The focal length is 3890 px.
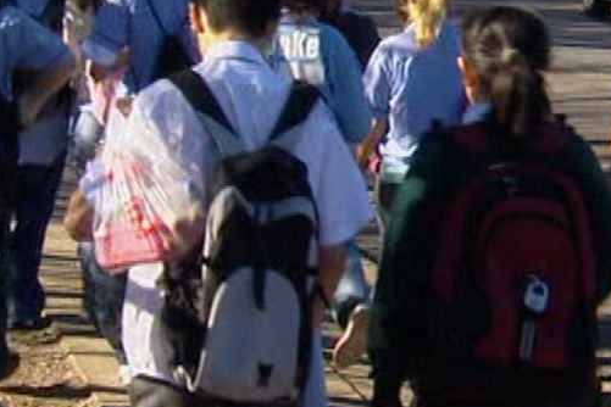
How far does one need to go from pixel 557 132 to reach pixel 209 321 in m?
0.88

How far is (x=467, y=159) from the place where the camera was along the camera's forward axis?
27.6 ft

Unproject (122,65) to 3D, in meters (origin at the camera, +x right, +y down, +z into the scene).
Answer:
(-0.68, -0.52, 14.48)

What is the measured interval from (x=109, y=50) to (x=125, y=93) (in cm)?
18

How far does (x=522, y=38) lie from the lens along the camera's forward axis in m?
8.63

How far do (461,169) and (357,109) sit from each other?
582cm

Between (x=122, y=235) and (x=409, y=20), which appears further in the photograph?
(x=409, y=20)

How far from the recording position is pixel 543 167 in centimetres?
841

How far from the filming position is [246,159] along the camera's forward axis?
28.1 ft

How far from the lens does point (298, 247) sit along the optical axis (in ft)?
28.0

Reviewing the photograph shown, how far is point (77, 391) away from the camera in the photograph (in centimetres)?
1467

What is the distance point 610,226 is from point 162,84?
106 centimetres

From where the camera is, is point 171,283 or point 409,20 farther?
point 409,20

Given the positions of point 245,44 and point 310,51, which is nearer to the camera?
point 245,44

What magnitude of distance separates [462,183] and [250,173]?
1.56 feet

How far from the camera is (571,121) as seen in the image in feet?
90.4

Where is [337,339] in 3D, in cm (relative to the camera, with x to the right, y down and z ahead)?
(13, 57, 1616)

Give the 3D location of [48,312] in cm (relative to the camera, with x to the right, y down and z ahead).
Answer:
(-111, 47, 1677)

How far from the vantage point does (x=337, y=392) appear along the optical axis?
14.8 metres

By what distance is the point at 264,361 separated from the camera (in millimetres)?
8489

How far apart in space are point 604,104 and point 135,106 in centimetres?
2054
